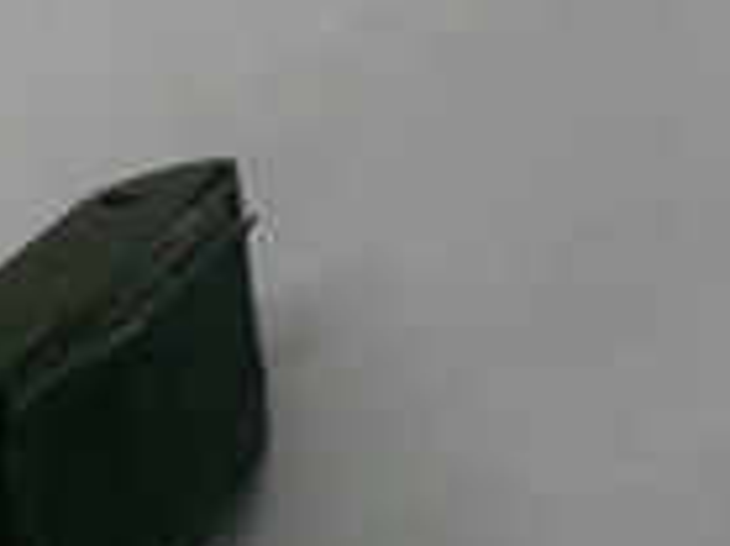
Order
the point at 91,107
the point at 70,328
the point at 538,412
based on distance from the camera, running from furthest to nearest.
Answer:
the point at 91,107 → the point at 538,412 → the point at 70,328

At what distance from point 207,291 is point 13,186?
4.8cm

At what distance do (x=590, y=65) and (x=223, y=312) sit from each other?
52mm

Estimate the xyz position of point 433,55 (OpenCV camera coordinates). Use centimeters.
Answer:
(0.8, -2.4, 12.5)

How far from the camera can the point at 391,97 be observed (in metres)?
0.124

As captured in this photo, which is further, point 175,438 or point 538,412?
point 538,412

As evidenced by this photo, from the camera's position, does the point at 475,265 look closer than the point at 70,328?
No

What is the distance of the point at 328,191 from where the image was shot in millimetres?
121

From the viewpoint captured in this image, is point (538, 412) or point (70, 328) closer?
point (70, 328)

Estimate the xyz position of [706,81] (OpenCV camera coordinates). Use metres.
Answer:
(0.036, -0.021, 0.117)

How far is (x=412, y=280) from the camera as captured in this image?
0.115 metres

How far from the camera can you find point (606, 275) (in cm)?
11.1

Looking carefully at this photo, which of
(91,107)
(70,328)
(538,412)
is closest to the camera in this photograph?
(70,328)

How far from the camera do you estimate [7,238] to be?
0.414ft

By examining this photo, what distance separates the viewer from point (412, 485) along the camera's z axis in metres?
0.107

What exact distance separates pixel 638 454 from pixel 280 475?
0.033 meters

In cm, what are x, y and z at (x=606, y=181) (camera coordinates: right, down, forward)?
(2.5, -0.9, 11.5)

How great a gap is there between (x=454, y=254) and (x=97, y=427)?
0.048 meters

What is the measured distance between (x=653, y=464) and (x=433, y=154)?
1.56 inches

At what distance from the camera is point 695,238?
0.110 meters

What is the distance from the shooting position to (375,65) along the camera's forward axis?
126mm

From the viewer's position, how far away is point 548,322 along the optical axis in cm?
11.0

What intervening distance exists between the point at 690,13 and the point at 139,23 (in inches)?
2.40
